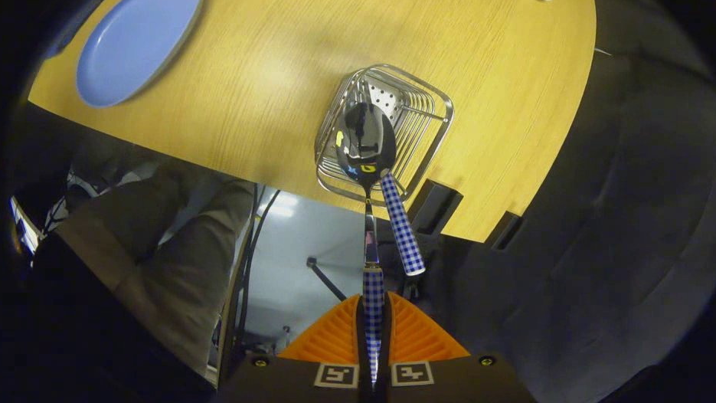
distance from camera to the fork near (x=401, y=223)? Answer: 151 millimetres
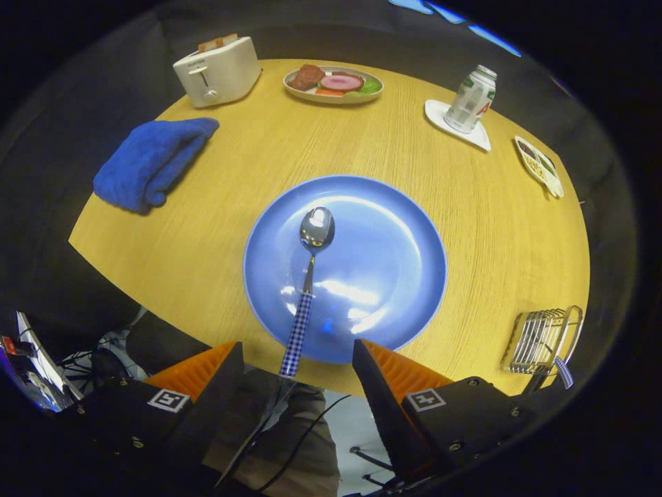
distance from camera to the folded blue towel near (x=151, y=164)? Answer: 215 millimetres
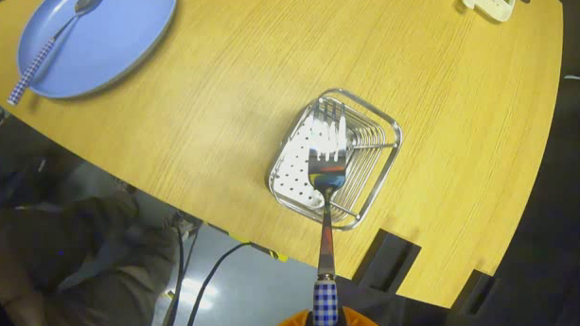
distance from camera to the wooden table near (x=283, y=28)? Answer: 315 millimetres
